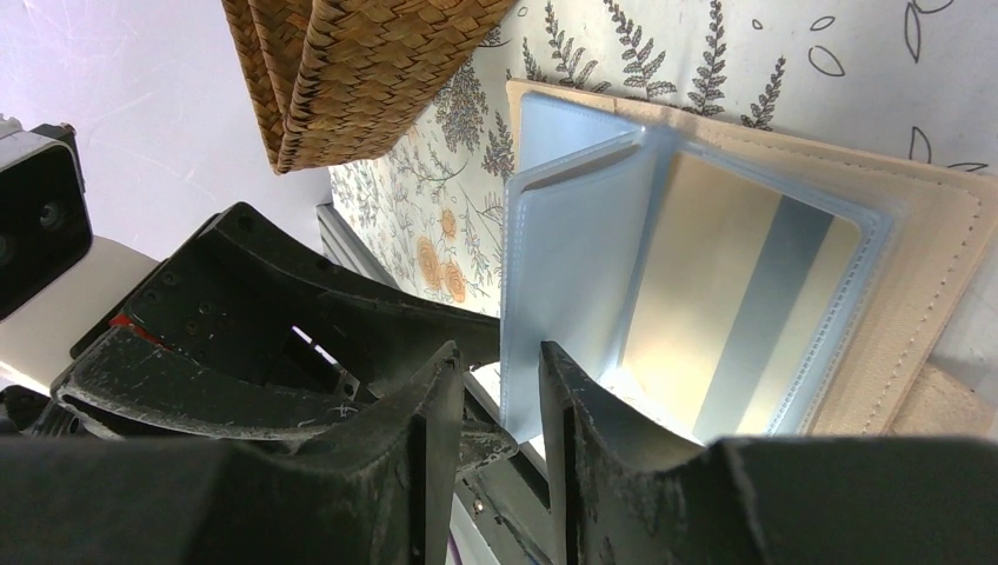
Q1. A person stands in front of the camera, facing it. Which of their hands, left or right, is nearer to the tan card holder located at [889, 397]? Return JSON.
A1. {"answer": "left"}

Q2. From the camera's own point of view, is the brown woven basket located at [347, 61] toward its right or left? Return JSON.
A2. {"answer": "left"}

